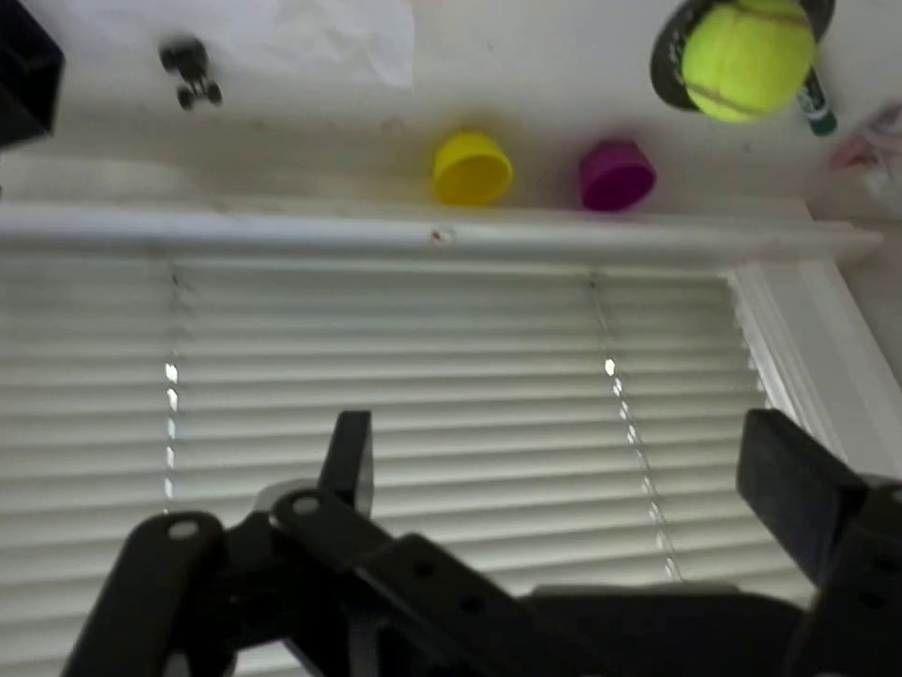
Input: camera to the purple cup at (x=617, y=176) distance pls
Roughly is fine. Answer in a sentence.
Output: The distance from the camera to the purple cup at (x=617, y=176) is 545mm.
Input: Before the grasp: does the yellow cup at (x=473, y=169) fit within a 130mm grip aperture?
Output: yes
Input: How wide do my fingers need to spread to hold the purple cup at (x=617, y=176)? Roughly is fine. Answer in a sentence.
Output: The estimated width of the purple cup at (x=617, y=176) is 62mm.
